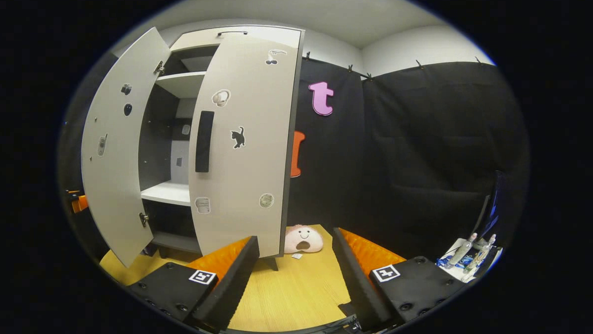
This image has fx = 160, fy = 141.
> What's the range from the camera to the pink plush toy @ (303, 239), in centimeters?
roughly 64.0 centimeters
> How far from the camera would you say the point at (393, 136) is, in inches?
roughly 37.4 inches
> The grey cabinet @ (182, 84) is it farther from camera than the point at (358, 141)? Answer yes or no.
no
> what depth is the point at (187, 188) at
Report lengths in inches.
roughly 21.1 inches
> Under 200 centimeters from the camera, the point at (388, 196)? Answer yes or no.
yes
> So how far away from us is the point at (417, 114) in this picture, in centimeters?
roughly 77.7 centimeters
